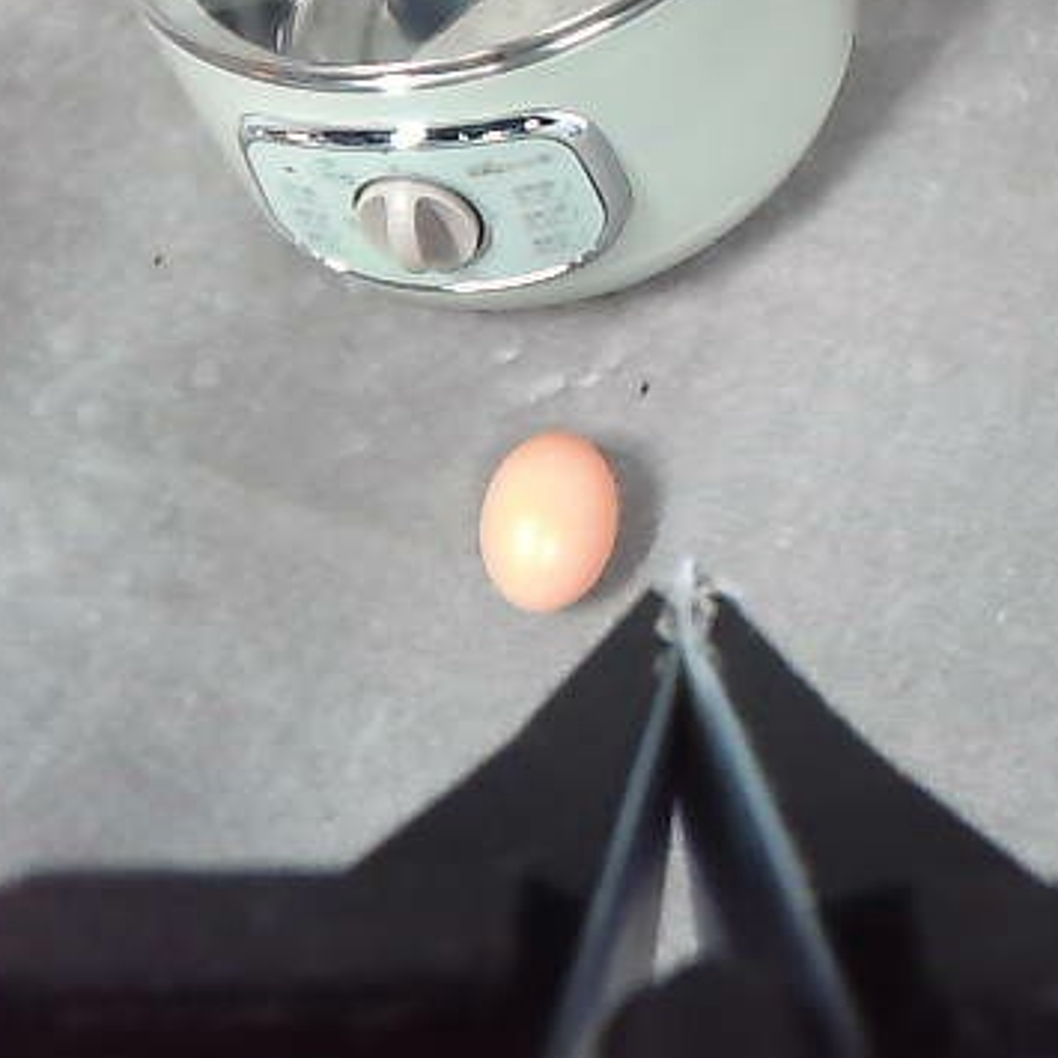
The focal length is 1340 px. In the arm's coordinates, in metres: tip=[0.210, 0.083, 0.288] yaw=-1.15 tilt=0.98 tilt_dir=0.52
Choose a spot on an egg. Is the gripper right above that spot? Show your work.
Egg: at (546, 520)
Spot straight below the gripper: (838, 1034)
Error right in the image ≈ -0.079 m
Error up in the image ≈ 0.137 m
Image right, in the arm's axes = (cos(yaw), sin(yaw)) = (cos(-1.15), sin(-1.15)) = (0.408, -0.913)
Image up, in the arm's axes = (-sin(yaw), cos(yaw)) = (0.913, 0.408)
Move = error right × image right + error up × image up = -0.079 × (0.408, -0.913) + 0.137 × (0.913, 0.408) = (0.093, 0.128) m
Target = tip + move = (0.210, 0.083) + (0.093, 0.128) = (0.303, 0.211) m
Distance to move = √(0.093² + 0.128²) = 0.158 m
Lined up (within 0.02 m)? 0.158 ≥ 0.02, so no
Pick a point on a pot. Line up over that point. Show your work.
Pot: at (704, 93)
Spot straight below the gripper: (838, 1034)
Error right in the image ≈ -0.022 m
Error up in the image ≈ 0.249 m
Image right, in the arm's axes = (cos(yaw), sin(yaw)) = (cos(-1.15), sin(-1.15)) = (0.408, -0.913)
Image up, in the arm's axes = (-sin(yaw), cos(yaw)) = (0.913, 0.408)
Move = error right × image right + error up × image up = -0.022 × (0.408, -0.913) + 0.249 × (0.913, 0.408) = (0.218, 0.122) m
Target = tip + move = (0.210, 0.083) + (0.218, 0.122) = (0.428, 0.205) m
Distance to move = √(0.218² + 0.122²) = 0.250 m
Lined up to begin with (within 0.02 m)? 0.250 ≥ 0.02, so no
